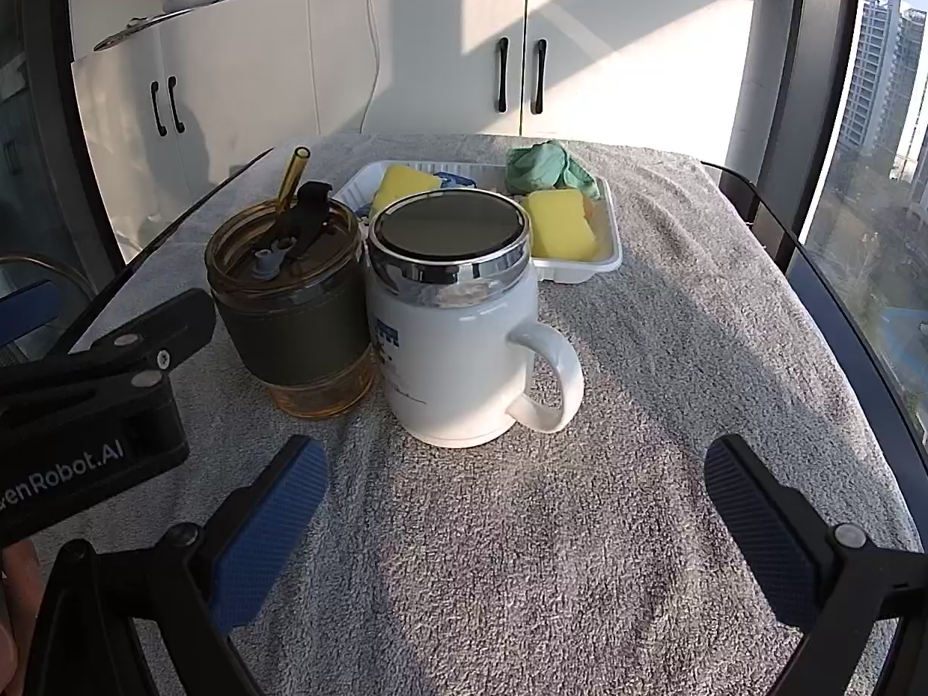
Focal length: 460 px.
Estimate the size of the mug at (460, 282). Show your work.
True size ≈ 13.8 cm
Endpoints: (439, 189), (496, 438)
Size in the image = sqrt((496 - 439)^2 + (438 - 189)^2) = 255 px
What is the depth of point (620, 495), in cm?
22.8
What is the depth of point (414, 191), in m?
0.390
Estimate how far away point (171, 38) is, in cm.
62.6
